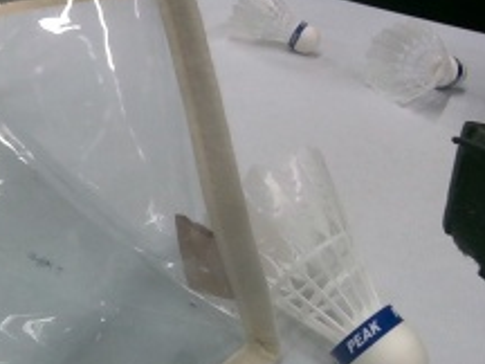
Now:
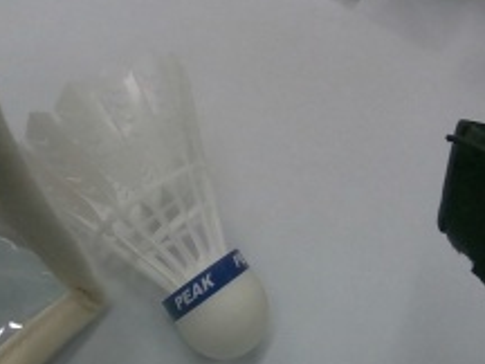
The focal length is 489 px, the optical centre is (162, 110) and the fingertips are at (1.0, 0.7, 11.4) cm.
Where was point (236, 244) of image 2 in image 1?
[388, 302]
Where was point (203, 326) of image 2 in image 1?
out of view
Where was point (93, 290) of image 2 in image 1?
[270, 341]
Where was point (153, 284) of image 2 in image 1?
[317, 338]
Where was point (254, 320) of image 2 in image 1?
out of view
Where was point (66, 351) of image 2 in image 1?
out of view
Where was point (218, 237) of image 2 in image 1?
[373, 293]
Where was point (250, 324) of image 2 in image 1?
out of view
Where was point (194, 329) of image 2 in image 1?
out of view
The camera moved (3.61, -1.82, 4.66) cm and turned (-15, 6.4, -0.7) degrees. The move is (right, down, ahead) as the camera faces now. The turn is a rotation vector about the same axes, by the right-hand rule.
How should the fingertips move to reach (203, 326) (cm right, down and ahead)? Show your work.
Same point in image 1: out of view, so can't triangulate
Depth ≈ 12.9 cm
Right of the camera = (x - centre x) * depth / focal length = (203 - 162) * 12.9 / 489 = 1.1 cm
Down from the camera = (y - centre y) * depth / focal length = (326 - 110) * 12.9 / 489 = 5.7 cm
Offset = (right, down, depth) - fingertips = (1.1, 5.7, 12.9) - (1.0, 0.7, 11.4) = (0.1, 5.0, 1.5) cm
Would closing now pinch that exact spot? no
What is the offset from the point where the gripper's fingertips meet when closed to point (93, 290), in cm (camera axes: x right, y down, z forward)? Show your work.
Same point in image 1: (270, 341)
Lens distortion: small
With the camera's turn undone = (270, 341) rotated by (15, -6.4, 0.7) degrees = (205, 197)
Shift in x = 205 - 93 = 112 px
Pixels from centre = 205 - 162 = 43 px
Depth = (focal length * move right - pixels from centre * move ahead) / shift = (489 * 3.61 - 43 * 4.66) / 112 = (1765.29 - 200.38) / 112 = 1564.91 / 112 = 14.0 cm
Right of the camera = (x - centre x) * depth / focal length = (93 - 162) * 14.0 / 489 = -2.0 cm
Down from the camera = (y - centre y) * depth / focal length = (290 - 110) * 14.0 / 489 = 5.2 cm
Offset = (right, down, depth) - fingertips = (-2.0, 5.2, 14.0) - (1.0, 0.7, 11.4) = (-3.0, 4.5, 2.6) cm
Would closing now pinch that exact spot? no
